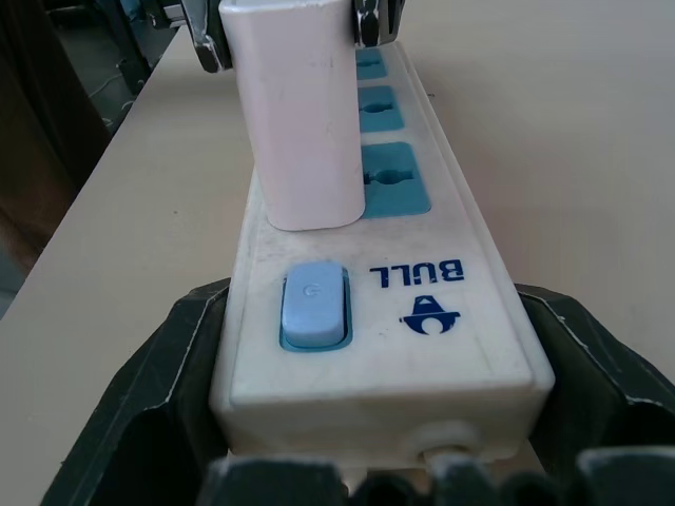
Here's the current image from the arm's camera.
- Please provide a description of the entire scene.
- A white power strip with blue sockets and a blue switch lies on a pale tabletop, between dark gripper fingers. A white plug or adapter stands upright on the strip, with another pair of gripper jaws on either side of its upper part. A dark, cluttered area is visible beyond the table's edge at the upper left.
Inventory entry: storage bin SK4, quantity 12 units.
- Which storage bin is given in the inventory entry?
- Storage bin SK4.
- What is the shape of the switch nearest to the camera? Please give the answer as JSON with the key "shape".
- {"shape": "rounded rectangle"}
- What's the distance from my viewpoint to point (190, 295)?
- Roughly 0.082 m.
- Estimate depth: the power strip at pixel (368, 284).
- Roughly 0.079 m.
- How far does the camera sit from point (459, 424)?
- Roughly 0.068 m.
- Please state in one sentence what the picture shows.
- The picture shows a white BULL power strip on a pale table, with a white plug or adapter standing on it and dark gripper fingers around it.
- What distance separates point (306, 333) from the camera?
- Roughly 0.068 m.
